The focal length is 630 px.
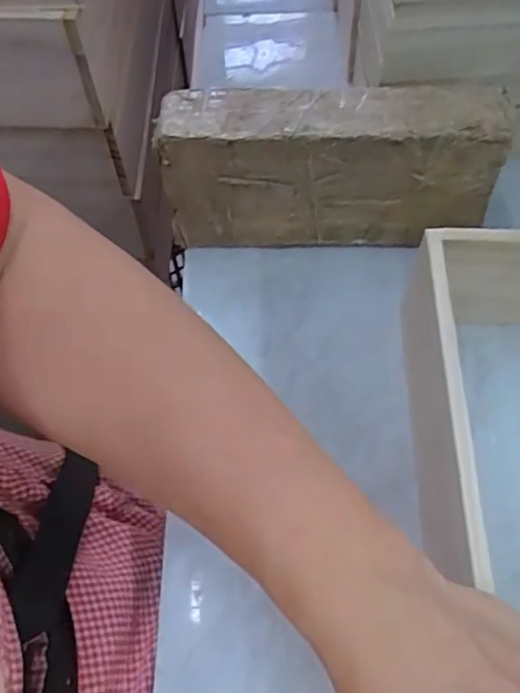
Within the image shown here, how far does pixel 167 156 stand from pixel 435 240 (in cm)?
16.4

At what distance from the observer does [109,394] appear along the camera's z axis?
0.778 feet

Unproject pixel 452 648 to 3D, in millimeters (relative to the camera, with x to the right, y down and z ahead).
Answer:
(65, 102, 213)

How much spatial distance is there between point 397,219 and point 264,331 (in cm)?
11.6

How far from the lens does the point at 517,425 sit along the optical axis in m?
0.385

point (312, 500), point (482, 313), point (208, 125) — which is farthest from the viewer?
point (482, 313)

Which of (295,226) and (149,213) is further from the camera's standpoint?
(149,213)

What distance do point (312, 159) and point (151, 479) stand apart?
0.220 metres

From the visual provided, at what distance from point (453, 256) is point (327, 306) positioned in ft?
0.319

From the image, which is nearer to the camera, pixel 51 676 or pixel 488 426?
pixel 51 676

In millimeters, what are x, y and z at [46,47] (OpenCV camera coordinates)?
(-140, -196, 410)

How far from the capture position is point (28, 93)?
44.2cm

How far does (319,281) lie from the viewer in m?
0.435

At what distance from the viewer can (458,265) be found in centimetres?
36.4

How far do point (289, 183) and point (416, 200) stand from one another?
84 mm

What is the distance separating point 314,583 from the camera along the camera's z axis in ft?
0.713

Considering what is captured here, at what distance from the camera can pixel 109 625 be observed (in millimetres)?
347

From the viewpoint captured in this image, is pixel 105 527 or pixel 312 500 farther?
pixel 105 527

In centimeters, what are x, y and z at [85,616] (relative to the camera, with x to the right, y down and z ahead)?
(-9.4, 14.6, 34.0)

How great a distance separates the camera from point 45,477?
1.294ft

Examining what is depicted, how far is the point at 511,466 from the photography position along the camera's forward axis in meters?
0.371

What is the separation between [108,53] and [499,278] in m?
0.486

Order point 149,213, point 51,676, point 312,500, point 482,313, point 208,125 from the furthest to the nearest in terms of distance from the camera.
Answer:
1. point 149,213
2. point 482,313
3. point 208,125
4. point 51,676
5. point 312,500
